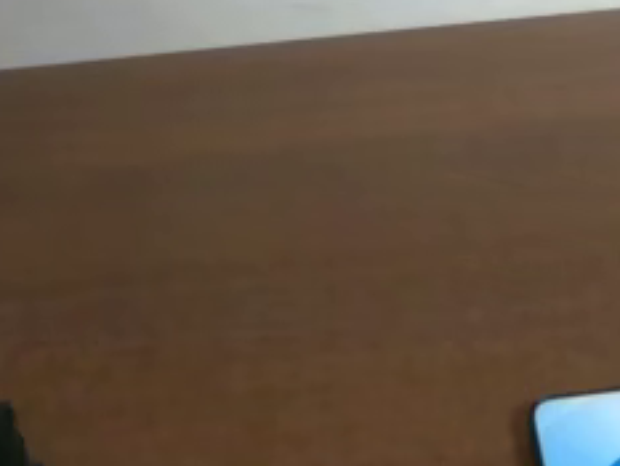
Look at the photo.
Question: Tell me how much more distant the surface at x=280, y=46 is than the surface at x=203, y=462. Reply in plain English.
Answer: It's 0.283 metres deeper.

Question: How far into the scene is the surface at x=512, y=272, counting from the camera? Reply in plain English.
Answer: I'd estimate 0.378 metres.

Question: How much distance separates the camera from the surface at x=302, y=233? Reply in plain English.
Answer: I'd estimate 0.428 metres.

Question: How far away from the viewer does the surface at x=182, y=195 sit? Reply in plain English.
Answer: Roughly 0.473 metres.

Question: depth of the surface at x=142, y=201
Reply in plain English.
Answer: Roughly 0.474 metres from the viewpoint.

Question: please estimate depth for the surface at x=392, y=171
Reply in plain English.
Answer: 0.457 metres or so.

